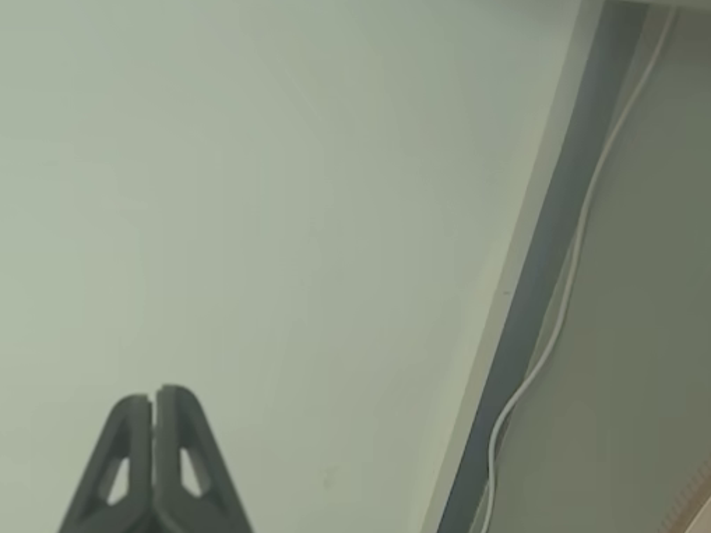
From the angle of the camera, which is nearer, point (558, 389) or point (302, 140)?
point (302, 140)

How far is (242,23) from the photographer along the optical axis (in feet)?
2.045

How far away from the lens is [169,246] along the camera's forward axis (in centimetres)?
67.7

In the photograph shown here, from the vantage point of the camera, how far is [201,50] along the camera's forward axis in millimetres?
619

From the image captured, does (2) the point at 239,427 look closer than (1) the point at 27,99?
No

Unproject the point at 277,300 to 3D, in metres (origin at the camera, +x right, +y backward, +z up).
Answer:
(-0.083, -0.749, -0.035)

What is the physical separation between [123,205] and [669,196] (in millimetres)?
491

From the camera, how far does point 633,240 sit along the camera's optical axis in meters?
0.758

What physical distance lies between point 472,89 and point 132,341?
0.414m

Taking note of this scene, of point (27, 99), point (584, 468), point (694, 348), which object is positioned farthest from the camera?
point (584, 468)

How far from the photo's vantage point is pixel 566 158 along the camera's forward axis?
795 millimetres

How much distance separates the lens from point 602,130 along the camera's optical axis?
2.596 ft

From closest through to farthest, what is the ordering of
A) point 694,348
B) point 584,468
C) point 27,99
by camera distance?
point 27,99, point 694,348, point 584,468

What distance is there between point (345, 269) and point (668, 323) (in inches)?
11.43

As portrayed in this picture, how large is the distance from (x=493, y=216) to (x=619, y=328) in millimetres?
163

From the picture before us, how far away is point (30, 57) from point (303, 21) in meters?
0.241

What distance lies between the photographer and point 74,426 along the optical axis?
71.7cm

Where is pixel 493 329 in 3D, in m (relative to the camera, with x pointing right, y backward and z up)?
(0.148, -0.855, -0.073)

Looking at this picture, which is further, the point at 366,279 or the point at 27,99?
the point at 366,279

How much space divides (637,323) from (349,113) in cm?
33.6

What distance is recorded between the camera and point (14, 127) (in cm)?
57.6

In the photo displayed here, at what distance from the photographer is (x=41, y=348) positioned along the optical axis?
666 mm

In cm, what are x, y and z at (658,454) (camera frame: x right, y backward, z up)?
(26.8, -71.2, -17.4)
